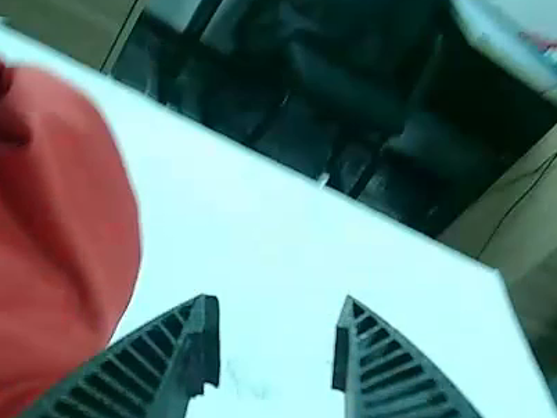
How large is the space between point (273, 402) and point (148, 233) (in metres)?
0.126

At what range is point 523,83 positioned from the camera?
194.1 centimetres

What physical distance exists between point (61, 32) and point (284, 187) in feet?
2.875

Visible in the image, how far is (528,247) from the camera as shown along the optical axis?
5.815ft

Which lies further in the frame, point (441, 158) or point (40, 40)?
point (441, 158)

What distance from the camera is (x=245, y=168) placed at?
501 mm

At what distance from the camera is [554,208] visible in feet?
5.711

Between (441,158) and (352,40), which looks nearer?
(352,40)

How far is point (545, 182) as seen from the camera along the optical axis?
179.9 centimetres

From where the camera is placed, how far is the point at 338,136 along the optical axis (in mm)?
2201

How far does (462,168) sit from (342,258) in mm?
2149

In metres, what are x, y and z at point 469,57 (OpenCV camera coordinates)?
(0.582, -0.464, 1.956)

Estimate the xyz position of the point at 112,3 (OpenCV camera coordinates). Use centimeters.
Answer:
(-31.5, -39.1, 118.7)

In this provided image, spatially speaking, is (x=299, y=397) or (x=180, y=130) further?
(x=180, y=130)

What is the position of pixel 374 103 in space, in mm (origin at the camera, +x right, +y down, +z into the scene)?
(284, -313, 1866)

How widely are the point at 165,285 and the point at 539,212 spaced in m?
1.625

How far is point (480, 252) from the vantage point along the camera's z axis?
191.0cm

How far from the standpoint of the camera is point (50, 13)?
1183mm

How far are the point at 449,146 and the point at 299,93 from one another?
90.9 cm

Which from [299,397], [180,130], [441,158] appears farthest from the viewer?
[441,158]

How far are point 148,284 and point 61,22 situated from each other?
39.23 inches

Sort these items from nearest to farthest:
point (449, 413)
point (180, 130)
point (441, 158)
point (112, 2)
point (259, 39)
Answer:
point (449, 413), point (180, 130), point (112, 2), point (259, 39), point (441, 158)

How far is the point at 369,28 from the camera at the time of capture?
1938 millimetres
